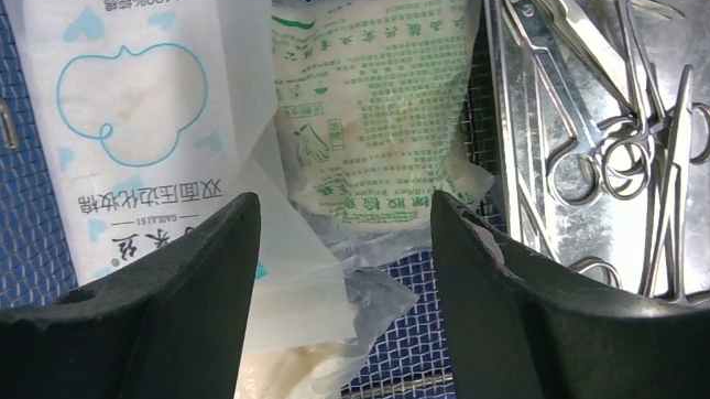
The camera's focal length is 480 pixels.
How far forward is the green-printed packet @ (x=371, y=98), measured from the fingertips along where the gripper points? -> about 1.5 inches
